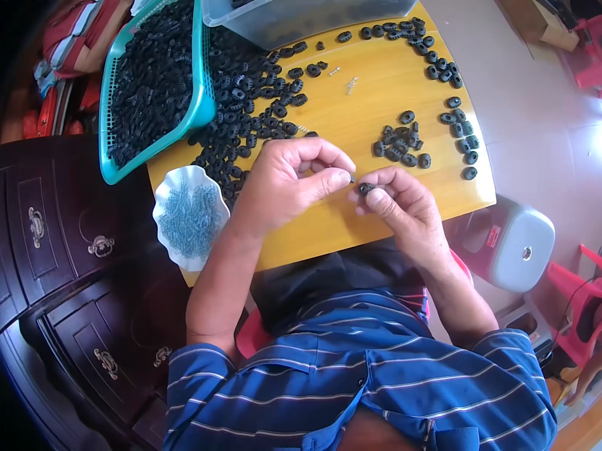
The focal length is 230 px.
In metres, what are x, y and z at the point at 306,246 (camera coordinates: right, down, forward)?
(0.009, 0.033, 0.355)

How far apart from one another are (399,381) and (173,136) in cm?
39.9

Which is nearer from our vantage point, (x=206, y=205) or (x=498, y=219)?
(x=206, y=205)

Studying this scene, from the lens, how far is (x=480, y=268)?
0.516 metres

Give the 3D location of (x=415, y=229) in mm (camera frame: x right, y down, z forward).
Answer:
(115, 4, 214)

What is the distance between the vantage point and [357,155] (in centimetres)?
30.8

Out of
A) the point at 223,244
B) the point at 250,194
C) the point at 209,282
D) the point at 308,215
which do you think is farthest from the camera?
the point at 308,215

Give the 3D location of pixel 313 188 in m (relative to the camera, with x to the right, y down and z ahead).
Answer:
(0.011, -0.033, 0.207)

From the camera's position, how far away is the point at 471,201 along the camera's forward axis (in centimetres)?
27.4

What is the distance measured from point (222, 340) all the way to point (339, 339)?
0.183 metres

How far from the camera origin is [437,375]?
0.179 m

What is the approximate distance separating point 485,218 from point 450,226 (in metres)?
0.195

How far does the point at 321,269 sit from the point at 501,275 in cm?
52.4

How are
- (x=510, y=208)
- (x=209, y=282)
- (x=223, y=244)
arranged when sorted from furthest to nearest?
1. (x=510, y=208)
2. (x=209, y=282)
3. (x=223, y=244)

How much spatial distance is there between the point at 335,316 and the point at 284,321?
0.521 feet

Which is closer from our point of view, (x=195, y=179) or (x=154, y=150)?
(x=154, y=150)

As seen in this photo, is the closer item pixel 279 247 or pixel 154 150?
pixel 154 150

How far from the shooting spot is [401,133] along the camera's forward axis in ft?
0.894

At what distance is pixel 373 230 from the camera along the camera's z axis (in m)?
0.324

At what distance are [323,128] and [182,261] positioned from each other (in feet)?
1.141

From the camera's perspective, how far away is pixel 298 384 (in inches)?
8.33

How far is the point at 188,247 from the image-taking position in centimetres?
39.6

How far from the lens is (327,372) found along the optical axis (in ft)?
0.752
